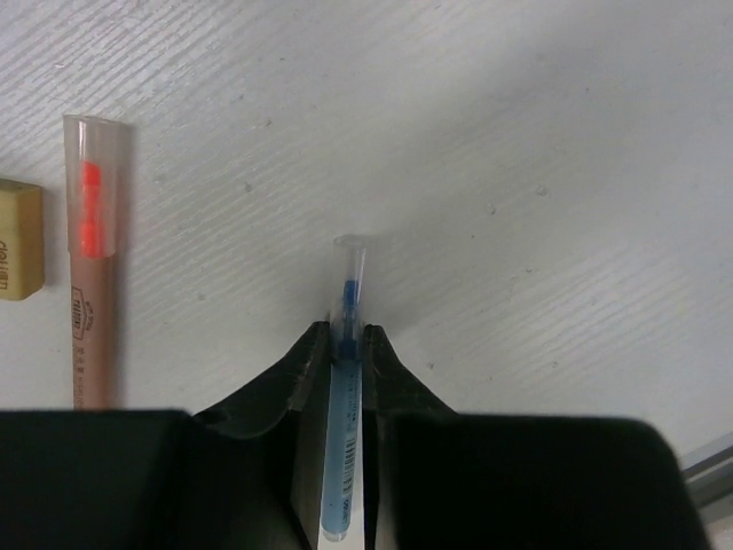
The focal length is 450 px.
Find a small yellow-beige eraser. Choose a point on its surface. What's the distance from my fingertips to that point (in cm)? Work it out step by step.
Where the fingertips would meet: pixel (345, 333), depth ~ 14.9 cm
Small yellow-beige eraser: pixel (21, 199), depth ~ 12.0 cm
Ahead = object depth - fingertip depth = 12.0 - 14.9 = -2.9 cm
Right of the fingertips ~ -8.7 cm
Down from the fingertips ~ -3.9 cm
Straight-line distance = sqrt(ahead**2 + right**2 + down**2) = sqrt((-2.9)**2 + (-8.7)**2 + (-3.9)**2) = 10.0 cm
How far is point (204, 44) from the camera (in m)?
0.119
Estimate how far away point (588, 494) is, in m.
0.030
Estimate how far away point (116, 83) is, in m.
0.120
